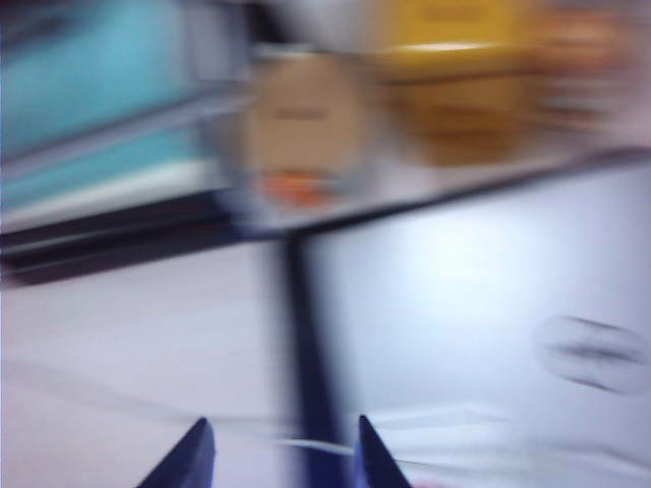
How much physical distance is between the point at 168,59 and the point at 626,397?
0.39m

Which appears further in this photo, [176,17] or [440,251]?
[176,17]

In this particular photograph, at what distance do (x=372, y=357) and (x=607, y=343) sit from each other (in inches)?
5.86

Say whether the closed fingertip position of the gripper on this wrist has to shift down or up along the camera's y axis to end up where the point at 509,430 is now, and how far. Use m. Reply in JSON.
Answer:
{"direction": "down", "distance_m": 0.080}

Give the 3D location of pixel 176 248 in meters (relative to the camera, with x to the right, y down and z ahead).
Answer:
(-0.140, 0.005, 0.419)

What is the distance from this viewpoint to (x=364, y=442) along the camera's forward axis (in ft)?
0.30

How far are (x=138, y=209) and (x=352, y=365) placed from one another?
0.734ft

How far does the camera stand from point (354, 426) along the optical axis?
1.085 ft

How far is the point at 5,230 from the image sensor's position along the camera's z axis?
425 millimetres

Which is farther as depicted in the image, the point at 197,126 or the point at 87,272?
the point at 87,272

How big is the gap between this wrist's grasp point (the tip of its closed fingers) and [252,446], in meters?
0.29

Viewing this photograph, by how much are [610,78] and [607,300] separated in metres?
0.14

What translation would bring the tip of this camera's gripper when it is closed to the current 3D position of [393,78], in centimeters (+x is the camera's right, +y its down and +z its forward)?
(4.6, -13.5, 18.0)

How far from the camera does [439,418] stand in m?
0.30

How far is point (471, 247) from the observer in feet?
1.08

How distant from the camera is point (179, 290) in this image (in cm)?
42.1

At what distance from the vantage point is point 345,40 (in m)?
0.33

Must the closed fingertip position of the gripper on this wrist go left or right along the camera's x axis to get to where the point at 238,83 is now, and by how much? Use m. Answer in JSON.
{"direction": "left", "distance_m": 0.060}

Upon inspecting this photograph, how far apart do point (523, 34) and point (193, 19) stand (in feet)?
0.85

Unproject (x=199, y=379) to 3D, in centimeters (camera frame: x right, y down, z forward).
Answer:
(-11.0, 11.5, 39.0)

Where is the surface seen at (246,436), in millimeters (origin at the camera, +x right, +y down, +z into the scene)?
(-66, 152, 363)

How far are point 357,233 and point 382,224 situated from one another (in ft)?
0.07

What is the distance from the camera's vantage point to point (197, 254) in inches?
16.74

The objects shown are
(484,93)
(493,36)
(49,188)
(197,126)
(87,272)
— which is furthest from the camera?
(87,272)

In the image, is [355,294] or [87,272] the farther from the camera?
[87,272]

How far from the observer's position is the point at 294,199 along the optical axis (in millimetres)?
322

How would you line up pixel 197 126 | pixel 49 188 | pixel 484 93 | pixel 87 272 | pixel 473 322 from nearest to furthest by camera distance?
pixel 484 93 < pixel 473 322 < pixel 197 126 < pixel 49 188 < pixel 87 272
